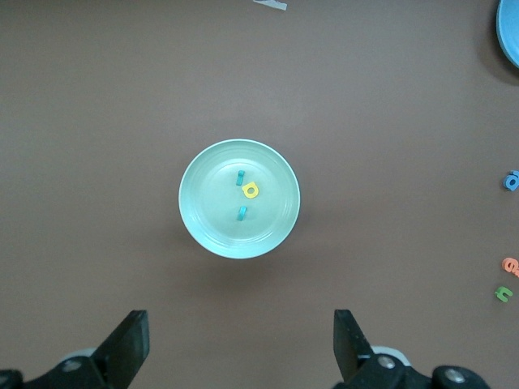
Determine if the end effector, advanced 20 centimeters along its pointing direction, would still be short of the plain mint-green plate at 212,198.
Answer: yes
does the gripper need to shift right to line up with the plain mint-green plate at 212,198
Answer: no
